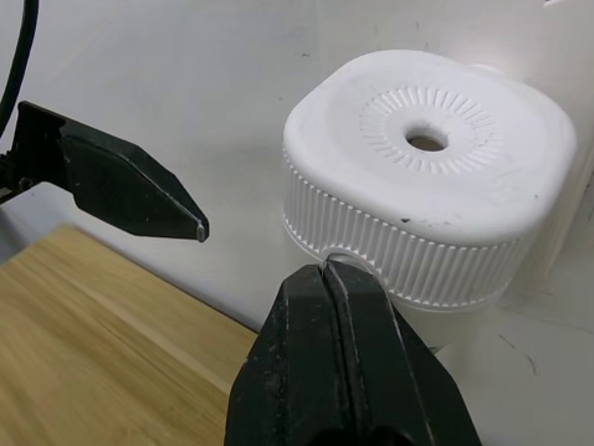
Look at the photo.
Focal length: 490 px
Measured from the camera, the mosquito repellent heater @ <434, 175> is ninety-six millimetres away.
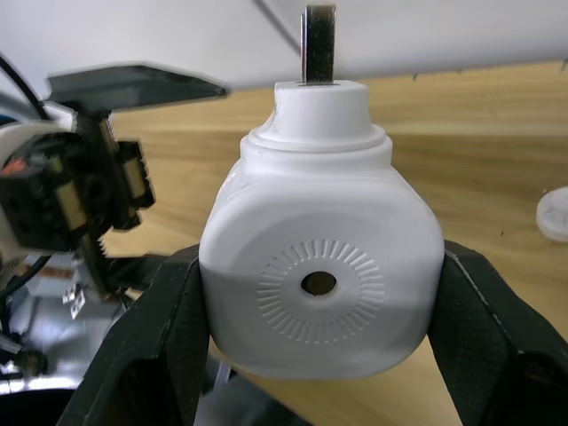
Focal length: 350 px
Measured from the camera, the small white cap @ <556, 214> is two hundred five millimetres away.
